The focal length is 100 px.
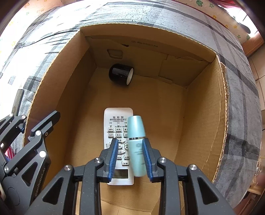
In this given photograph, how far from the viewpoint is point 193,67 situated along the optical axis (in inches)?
5.15

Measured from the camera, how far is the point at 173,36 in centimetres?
9.3

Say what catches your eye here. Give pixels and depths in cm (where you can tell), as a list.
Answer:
- black jar (121, 77): 17.1 cm
- open cardboard box (222, 105)
- teal bottle (137, 142): 12.1 cm
- white remote (116, 130): 15.5 cm

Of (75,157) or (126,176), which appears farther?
(75,157)

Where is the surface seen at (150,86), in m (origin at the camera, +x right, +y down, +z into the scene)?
(0.039, -0.056, 0.194)

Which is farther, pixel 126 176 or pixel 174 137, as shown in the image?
pixel 174 137

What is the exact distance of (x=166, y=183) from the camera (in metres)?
0.053

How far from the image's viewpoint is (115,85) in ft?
0.644

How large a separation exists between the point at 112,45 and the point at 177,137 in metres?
0.200

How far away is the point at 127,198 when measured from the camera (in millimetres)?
150

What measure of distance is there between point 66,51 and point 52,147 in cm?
15.3

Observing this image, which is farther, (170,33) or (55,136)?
(55,136)

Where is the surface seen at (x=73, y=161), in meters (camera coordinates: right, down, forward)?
(-0.116, 0.094, 0.169)

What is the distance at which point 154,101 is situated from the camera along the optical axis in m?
0.188

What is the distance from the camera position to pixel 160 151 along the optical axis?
169 millimetres

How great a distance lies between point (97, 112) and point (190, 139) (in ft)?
0.551

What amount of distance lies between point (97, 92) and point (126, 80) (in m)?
0.066

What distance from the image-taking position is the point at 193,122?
0.141 m
